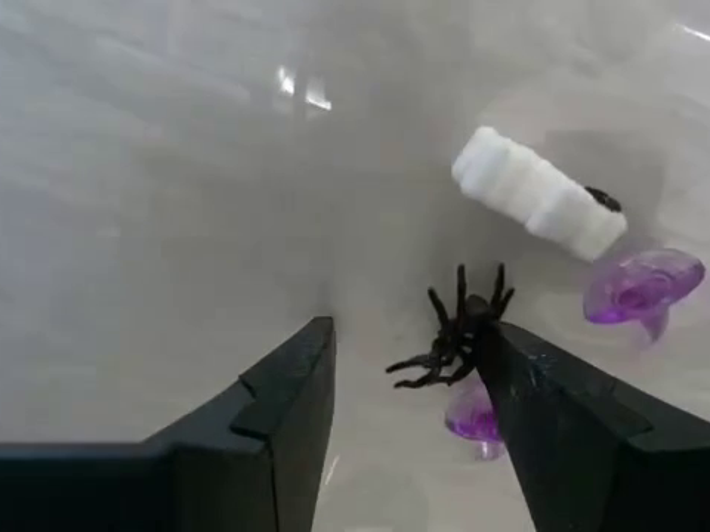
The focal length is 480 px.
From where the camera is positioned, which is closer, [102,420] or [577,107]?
[577,107]

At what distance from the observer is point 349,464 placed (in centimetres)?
12.4

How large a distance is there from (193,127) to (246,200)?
1.7 cm

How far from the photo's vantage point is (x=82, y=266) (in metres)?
0.105

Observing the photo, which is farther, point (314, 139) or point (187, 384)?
point (187, 384)

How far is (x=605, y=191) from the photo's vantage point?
0.303 ft

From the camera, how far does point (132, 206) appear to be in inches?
3.89

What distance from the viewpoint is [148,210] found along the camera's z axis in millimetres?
99

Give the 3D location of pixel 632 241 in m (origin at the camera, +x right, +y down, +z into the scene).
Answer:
(0.057, -0.005, 0.096)

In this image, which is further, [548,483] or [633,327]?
[633,327]

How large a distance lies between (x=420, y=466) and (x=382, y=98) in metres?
0.090

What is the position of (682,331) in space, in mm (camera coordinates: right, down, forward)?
(73, 15, 104)

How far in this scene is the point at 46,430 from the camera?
0.124 m

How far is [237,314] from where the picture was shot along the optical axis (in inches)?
4.23

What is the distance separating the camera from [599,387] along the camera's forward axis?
0.234ft

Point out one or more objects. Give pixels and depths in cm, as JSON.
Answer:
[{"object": "white trinket", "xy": [537, 188], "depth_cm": 8.3}, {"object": "black spider trinket", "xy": [453, 343], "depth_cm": 10.7}]

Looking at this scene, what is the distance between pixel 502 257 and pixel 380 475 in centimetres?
6.6
